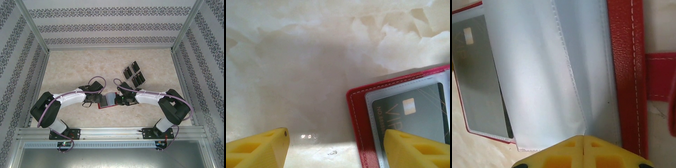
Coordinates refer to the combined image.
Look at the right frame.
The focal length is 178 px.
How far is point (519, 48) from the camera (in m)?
0.095
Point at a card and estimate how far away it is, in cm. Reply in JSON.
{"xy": [477, 76], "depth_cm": 12.9}
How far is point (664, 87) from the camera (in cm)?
7.7
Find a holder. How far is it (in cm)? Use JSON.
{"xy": [623, 58], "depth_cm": 7.9}
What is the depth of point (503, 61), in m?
0.103
